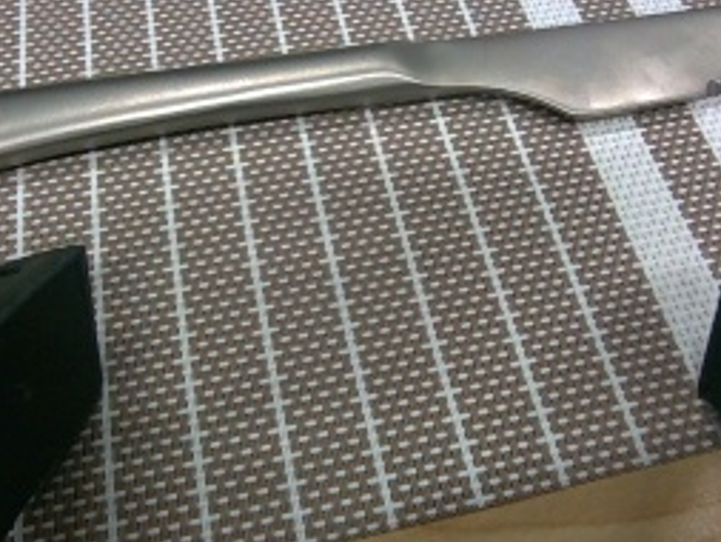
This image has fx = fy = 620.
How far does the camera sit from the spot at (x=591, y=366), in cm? 9.8 cm
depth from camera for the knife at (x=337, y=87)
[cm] 11.2 cm
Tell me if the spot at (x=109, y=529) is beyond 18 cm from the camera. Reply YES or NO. NO
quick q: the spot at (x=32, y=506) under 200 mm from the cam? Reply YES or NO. YES
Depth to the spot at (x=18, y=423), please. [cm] 6.7 cm
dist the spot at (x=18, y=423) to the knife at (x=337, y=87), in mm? 76 mm
